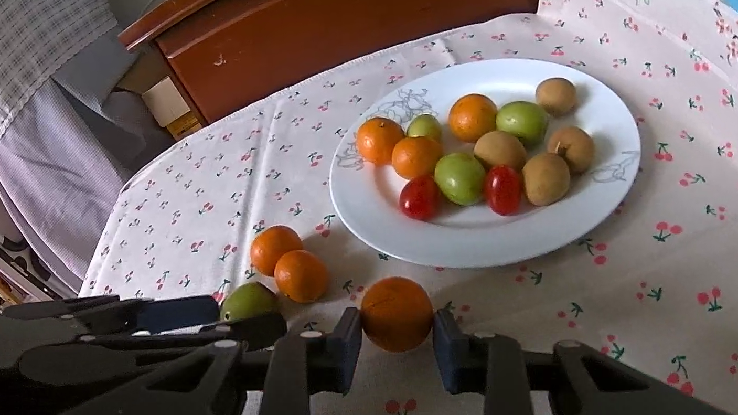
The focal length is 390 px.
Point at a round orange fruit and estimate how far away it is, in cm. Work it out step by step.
Pixel: (302, 279)
Opposite edges: (278, 260), (324, 291)
Size in pixels = √((324 − 278)² + (291 − 260)²) = 55 px
Actual size ≈ 3.1 cm
Depth = focal length × actual size / size in pixels = 390 × 3.1 / 55 = 22.0 cm
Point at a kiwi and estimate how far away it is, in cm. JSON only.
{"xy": [573, 144], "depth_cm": 19.7}
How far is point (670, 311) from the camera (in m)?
0.14
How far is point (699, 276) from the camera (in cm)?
14.7
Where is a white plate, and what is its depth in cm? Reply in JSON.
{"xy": [466, 236], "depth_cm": 20.3}
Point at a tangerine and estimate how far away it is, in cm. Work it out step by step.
Pixel: (395, 312)
Opposite edges: (392, 277), (402, 351)
Size in pixels = √((402 − 392)² + (351 − 277)²) = 75 px
Actual size ≈ 2.7 cm
Depth = focal length × actual size / size in pixels = 390 × 2.7 / 75 = 14.0 cm
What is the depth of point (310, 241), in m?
0.25
